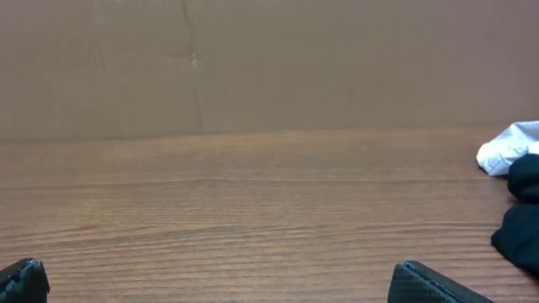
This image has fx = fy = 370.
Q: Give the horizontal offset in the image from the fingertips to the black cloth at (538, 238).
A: 10.9 inches right
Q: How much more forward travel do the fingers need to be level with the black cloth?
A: 7.3 inches
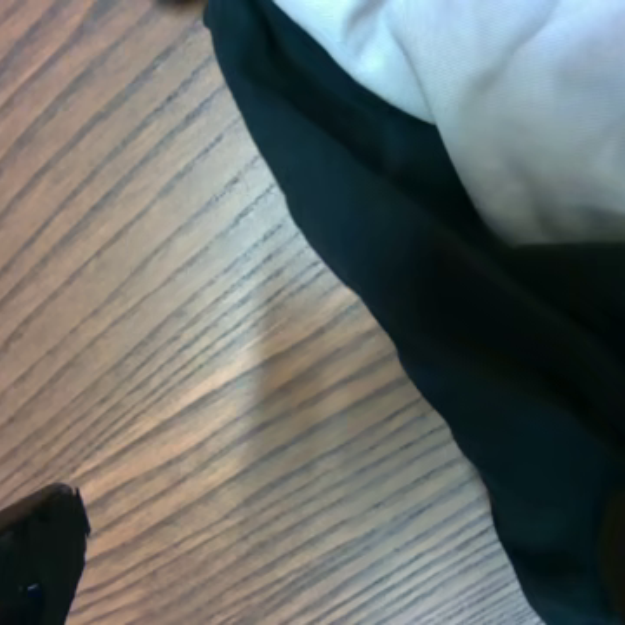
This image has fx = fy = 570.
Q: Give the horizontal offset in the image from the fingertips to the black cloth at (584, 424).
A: 2.0 inches right
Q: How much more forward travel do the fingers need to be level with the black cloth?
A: 1.1 inches
